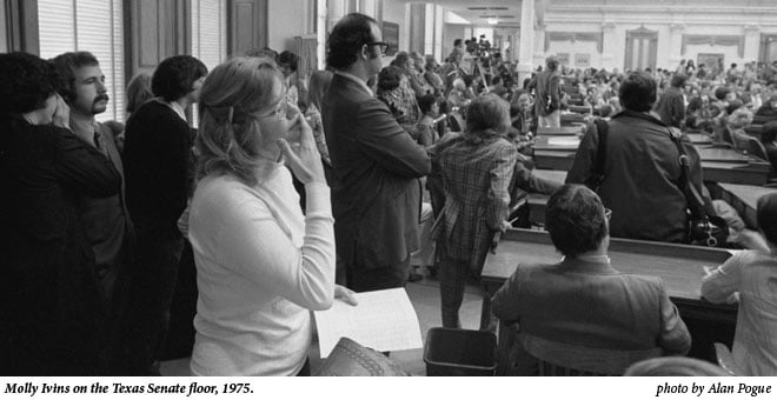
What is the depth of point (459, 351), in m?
2.41
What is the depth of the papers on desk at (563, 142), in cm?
564.8
